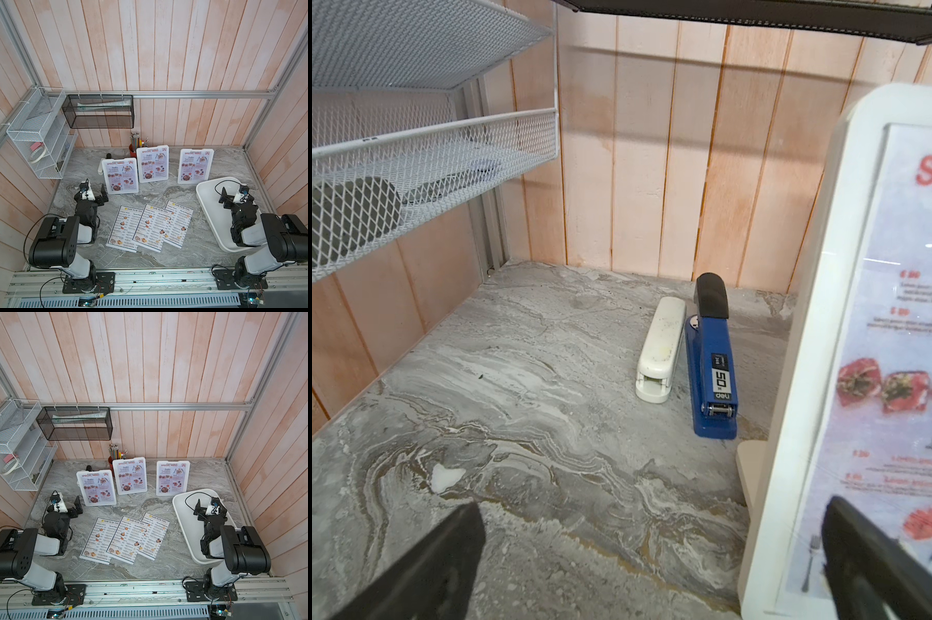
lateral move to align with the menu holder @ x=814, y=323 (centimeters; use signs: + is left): -6
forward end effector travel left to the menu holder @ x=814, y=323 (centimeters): 4
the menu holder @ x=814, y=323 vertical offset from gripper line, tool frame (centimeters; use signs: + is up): +3
